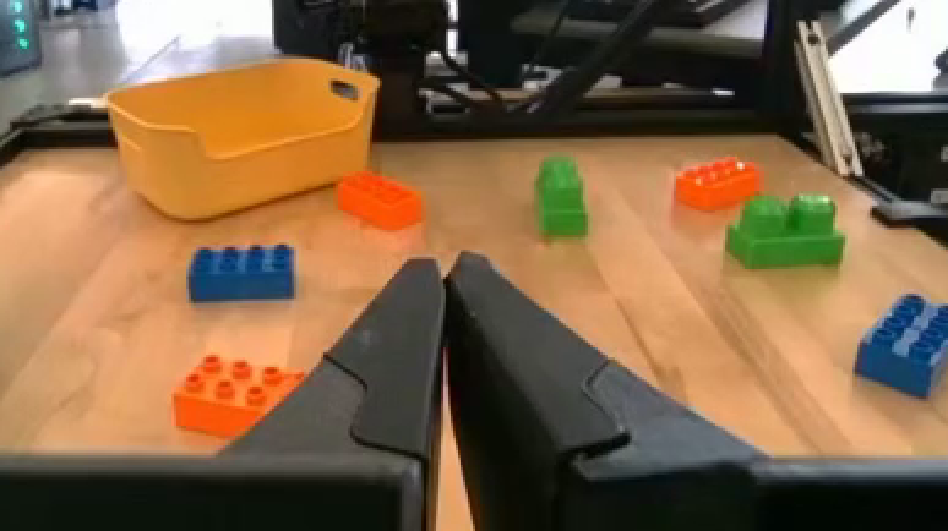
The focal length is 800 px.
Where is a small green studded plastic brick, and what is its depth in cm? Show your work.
Location: (785, 236)
Edge pixels: (728, 232), (836, 232)
Size in pixels = 836 - 728 = 108 px
Physical size: about 6.5 cm
Distance = focal length * physical size / size in pixels = 800 * 6.5 / 108 = 48.1 cm
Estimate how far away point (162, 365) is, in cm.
41.7
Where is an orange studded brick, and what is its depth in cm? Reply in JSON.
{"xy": [714, 187], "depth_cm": 58.6}
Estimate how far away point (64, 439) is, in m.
0.364
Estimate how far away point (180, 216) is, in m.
0.587
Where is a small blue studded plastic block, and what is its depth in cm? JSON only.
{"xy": [910, 346], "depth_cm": 37.7}
